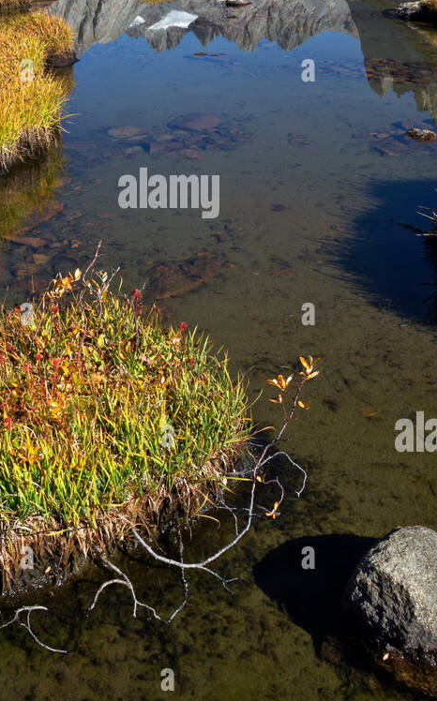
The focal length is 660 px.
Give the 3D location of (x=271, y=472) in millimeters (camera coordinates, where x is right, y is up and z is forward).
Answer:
(465, -1070, 6323)

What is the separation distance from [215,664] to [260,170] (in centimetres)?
992

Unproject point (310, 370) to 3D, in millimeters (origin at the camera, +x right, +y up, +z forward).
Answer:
(745, -140, 5581)

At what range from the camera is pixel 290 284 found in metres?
9.11

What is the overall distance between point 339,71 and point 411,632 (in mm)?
19420

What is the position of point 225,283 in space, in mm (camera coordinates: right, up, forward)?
(92, 937, 9093)

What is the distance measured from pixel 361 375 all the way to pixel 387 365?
16.2 inches

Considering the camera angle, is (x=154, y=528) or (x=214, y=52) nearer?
(x=154, y=528)

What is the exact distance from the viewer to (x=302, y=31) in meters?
26.3

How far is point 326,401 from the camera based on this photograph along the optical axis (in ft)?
23.2

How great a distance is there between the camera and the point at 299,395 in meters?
7.12

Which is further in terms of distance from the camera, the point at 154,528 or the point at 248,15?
the point at 248,15

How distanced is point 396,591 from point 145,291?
5.15m

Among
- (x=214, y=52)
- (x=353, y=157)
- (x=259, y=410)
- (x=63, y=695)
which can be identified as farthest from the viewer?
(x=214, y=52)

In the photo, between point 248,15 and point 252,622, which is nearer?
point 252,622

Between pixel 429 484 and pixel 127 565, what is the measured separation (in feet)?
8.88

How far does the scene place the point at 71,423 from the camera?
5.33m

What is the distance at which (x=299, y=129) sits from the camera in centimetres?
1541

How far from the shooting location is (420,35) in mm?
24662

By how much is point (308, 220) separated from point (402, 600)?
7343mm

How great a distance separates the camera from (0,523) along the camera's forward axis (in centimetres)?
511

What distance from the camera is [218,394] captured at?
6201mm

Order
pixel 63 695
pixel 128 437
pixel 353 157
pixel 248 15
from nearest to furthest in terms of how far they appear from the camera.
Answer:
pixel 63 695
pixel 128 437
pixel 353 157
pixel 248 15
